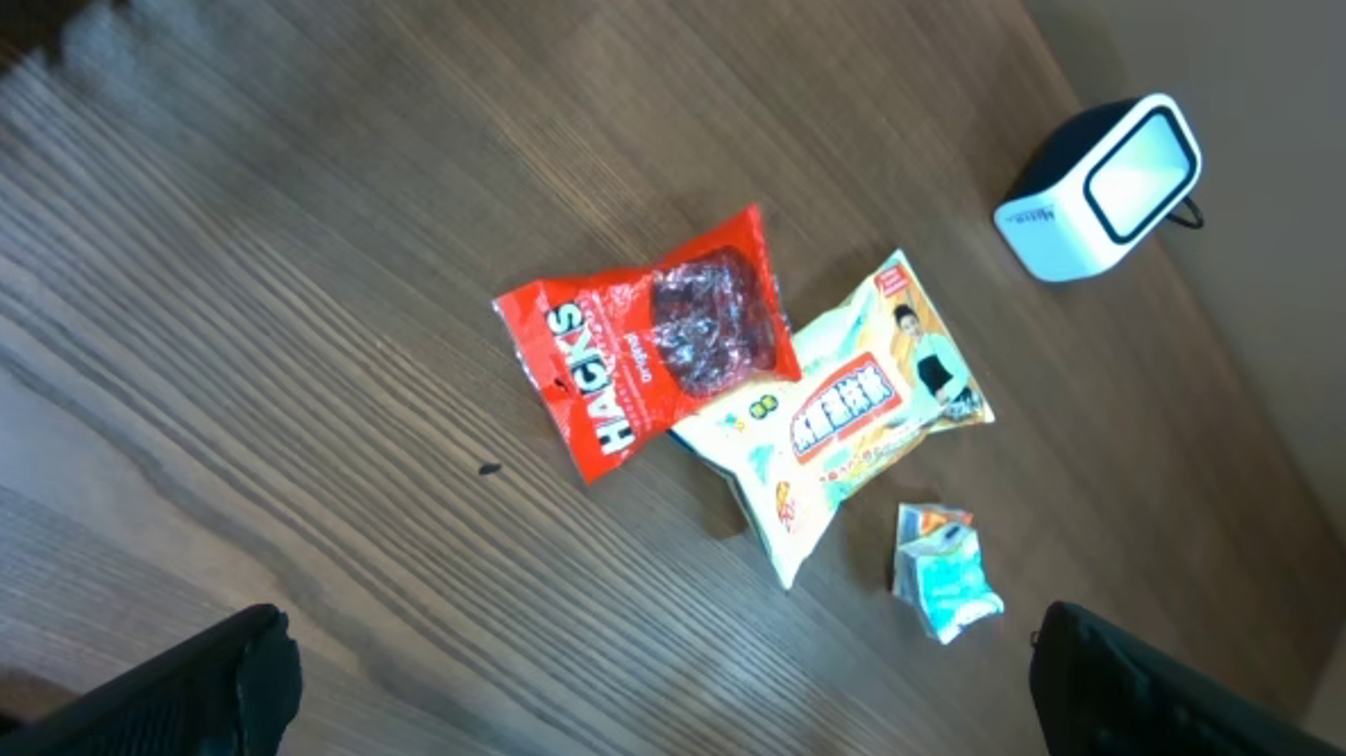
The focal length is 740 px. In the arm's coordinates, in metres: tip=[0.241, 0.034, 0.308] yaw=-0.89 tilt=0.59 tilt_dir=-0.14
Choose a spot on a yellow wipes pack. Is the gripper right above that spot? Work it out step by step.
Yellow wipes pack: at (804, 437)
Spot straight below the gripper: (393, 405)
Offset right in the picture ≈ 0.248 m
Offset up in the picture ≈ -0.027 m
Picture right, in the arm's axes = (cos(yaw), sin(yaw)) = (cos(-0.89), sin(-0.89)) = (0.629, -0.777)
Picture up, in the arm's axes = (-sin(yaw), cos(yaw)) = (0.777, 0.629)
Move = offset right · picture right + offset up · picture up = 0.248 · (0.629, -0.777) + (-0.027) · (0.777, 0.629) = (0.135, -0.210) m
Target = tip + move = (0.241, 0.034) + (0.135, -0.210) = (0.376, -0.176) m
Distance to move = √(0.135² + (-0.210)²) = 0.250 m
Lined up (within 0.02 m)? 0.250 ≥ 0.02, so no
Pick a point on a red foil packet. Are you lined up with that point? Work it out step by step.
Red foil packet: at (648, 337)
Spot straight below the gripper: (393, 405)
Offset right in the picture ≈ 0.131 m
Offset up in the picture ≈ 0.037 m
Picture right, in the arm's axes = (cos(yaw), sin(yaw)) = (cos(-0.89), sin(-0.89)) = (0.629, -0.777)
Picture up, in the arm's axes = (-sin(yaw), cos(yaw)) = (0.777, 0.629)
Move = offset right · picture right + offset up · picture up = 0.131 · (0.629, -0.777) + 0.037 · (0.777, 0.629) = (0.111, -0.079) m
Target = tip + move = (0.241, 0.034) + (0.111, -0.079) = (0.352, -0.045) m
Distance to move = √(0.111² + (-0.079)²) = 0.136 m
Lined up (within 0.02 m)? 0.136 ≥ 0.02, so no
